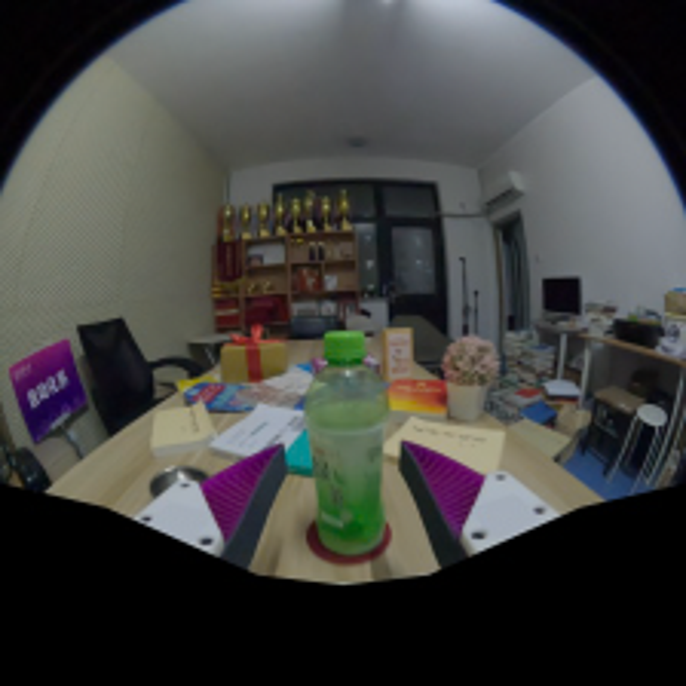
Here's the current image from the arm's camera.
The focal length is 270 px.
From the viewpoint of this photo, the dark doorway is 337.9 centimetres away.
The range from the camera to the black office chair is 115.3 centimetres.
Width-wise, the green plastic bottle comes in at 4.5 centimetres.
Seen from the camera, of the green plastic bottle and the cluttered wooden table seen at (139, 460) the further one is the cluttered wooden table.
